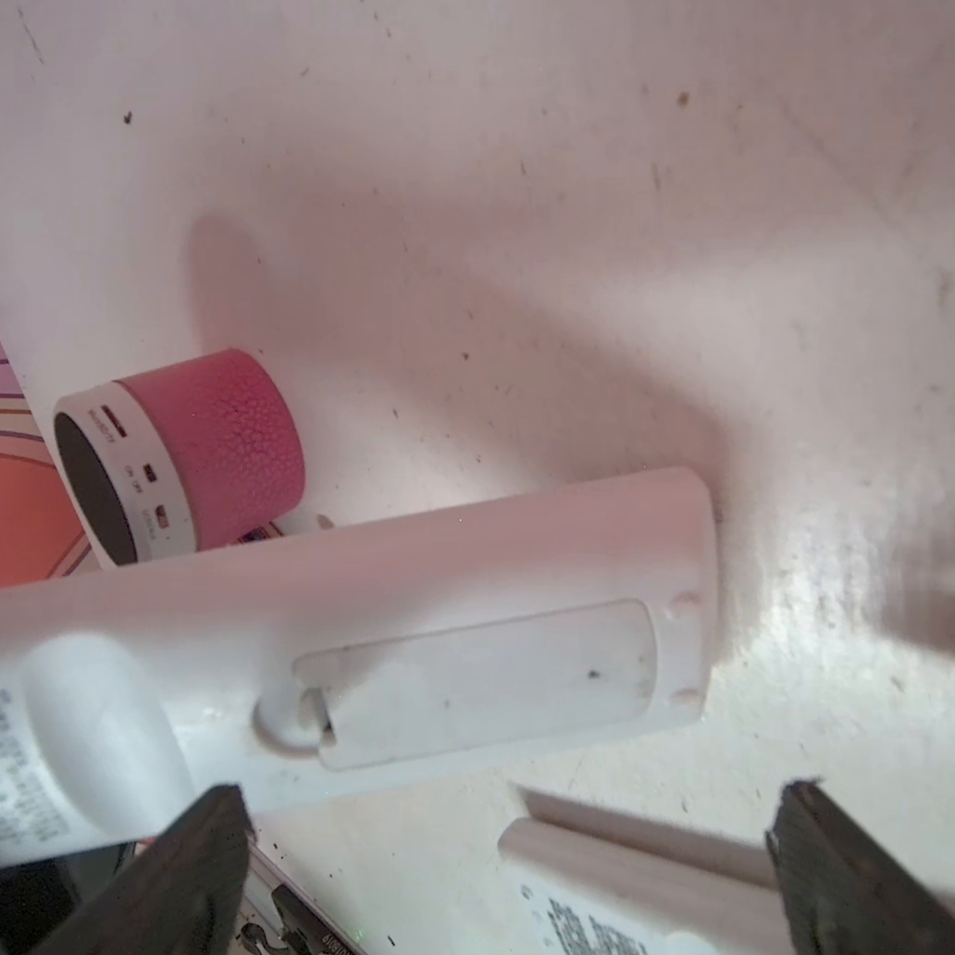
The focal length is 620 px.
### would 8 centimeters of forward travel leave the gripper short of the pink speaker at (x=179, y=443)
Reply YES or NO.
YES

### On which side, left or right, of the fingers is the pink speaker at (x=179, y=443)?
left

